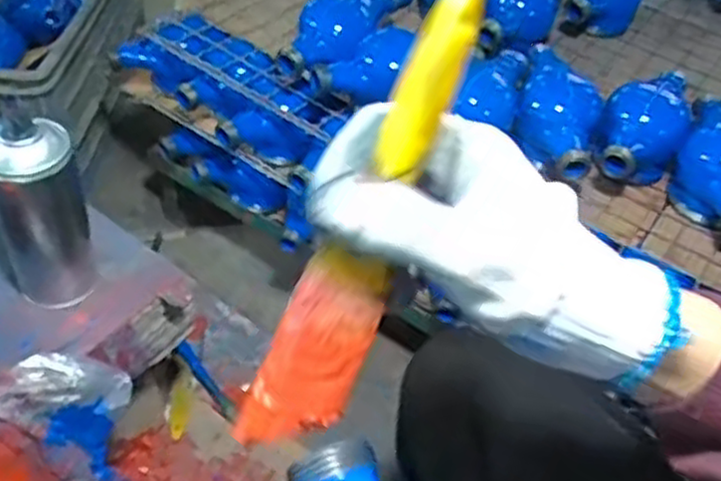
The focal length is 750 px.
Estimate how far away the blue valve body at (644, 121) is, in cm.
77.6
